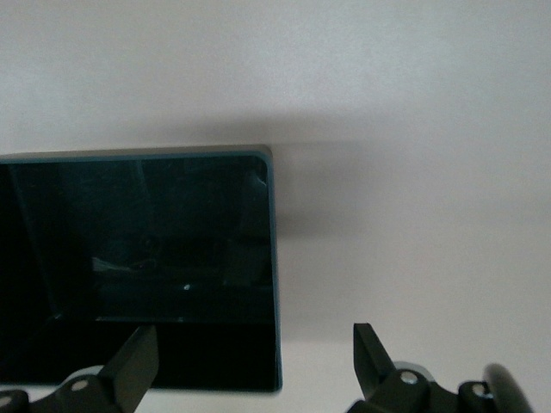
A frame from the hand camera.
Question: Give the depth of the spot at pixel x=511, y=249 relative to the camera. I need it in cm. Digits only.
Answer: 36.7

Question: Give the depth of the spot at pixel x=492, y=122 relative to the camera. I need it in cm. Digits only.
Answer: 32.8

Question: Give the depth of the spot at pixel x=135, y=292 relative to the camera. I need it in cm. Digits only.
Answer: 42.5

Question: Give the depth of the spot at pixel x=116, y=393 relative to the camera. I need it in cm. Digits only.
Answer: 11.3

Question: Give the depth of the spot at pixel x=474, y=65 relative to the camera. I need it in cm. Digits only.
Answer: 31.4

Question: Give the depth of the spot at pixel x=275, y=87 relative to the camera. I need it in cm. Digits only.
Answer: 33.4

